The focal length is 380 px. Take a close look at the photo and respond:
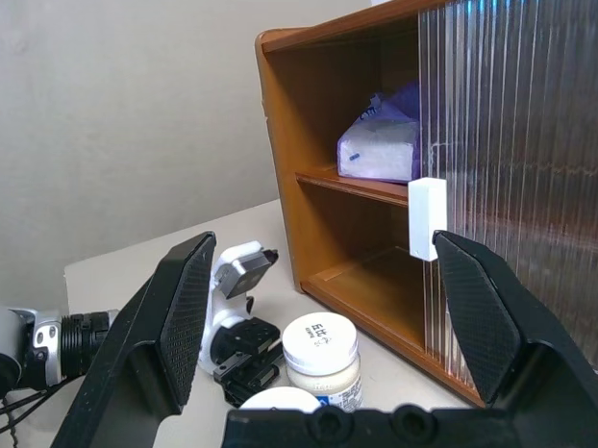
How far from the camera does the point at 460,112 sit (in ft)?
0.733

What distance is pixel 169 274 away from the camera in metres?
0.082

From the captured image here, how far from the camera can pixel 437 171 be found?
0.816 feet

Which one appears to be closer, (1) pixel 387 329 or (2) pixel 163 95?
(1) pixel 387 329

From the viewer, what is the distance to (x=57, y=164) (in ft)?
2.753

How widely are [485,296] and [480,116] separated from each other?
16.8cm

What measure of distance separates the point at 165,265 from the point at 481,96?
0.200m

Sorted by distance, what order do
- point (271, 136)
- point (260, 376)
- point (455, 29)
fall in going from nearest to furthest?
point (455, 29) → point (260, 376) → point (271, 136)

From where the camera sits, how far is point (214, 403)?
0.337 metres

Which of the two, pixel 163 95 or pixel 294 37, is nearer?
pixel 294 37

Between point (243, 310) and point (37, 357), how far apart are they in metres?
0.172

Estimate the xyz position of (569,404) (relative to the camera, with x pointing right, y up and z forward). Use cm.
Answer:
(4.4, -3.0, 6.2)

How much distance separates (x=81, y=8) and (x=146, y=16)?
0.134 m

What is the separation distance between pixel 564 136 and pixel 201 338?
19.5 centimetres

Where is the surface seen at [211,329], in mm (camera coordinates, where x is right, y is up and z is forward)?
(-78, -93, 334)

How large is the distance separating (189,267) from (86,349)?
0.995 feet

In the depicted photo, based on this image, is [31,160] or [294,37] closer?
[294,37]

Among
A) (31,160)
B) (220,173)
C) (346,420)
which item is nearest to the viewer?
(346,420)

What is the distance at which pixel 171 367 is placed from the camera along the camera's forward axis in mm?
72

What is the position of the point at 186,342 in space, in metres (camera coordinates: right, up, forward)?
(-0.024, -0.026, 0.081)

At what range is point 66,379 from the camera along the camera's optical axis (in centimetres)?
32.3

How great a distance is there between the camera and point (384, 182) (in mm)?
334

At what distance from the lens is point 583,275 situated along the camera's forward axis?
0.658ft
